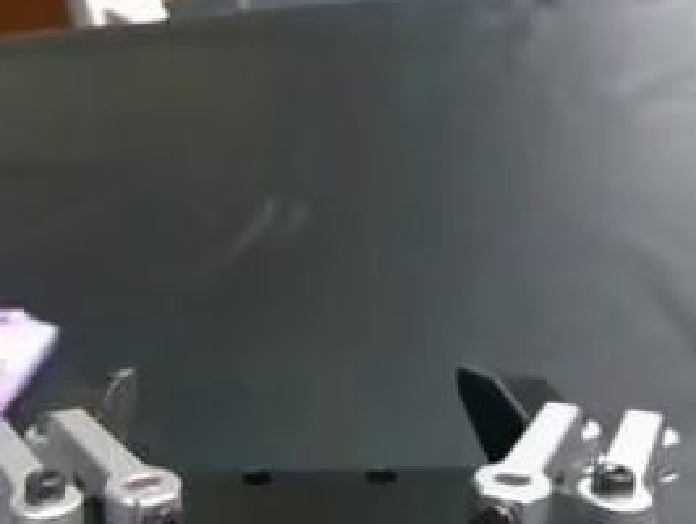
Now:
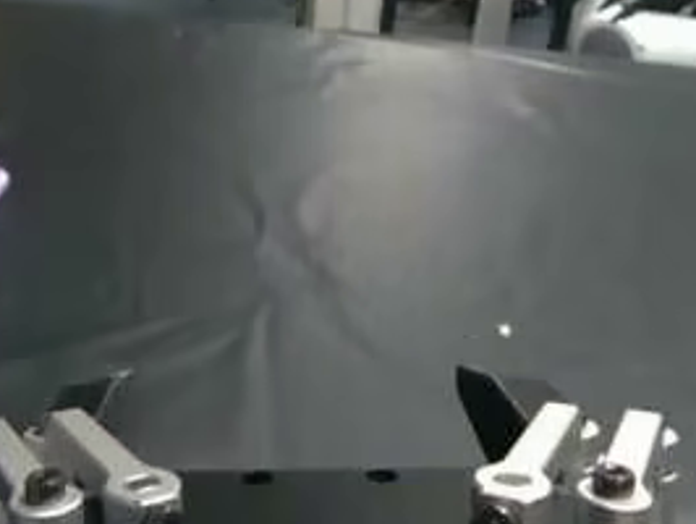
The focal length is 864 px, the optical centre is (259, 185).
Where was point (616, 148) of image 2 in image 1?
out of view
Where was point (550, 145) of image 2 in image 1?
out of view
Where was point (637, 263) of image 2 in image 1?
out of view
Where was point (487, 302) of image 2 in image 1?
out of view
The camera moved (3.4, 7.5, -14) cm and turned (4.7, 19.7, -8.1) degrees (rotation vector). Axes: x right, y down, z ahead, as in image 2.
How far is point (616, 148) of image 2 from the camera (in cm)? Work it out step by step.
Match in image 1: out of view, so can't triangulate
Depth by eye ~ 57.1 cm
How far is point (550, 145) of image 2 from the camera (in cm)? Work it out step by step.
Match in image 1: out of view, so can't triangulate
Depth by eye ~ 56.8 cm
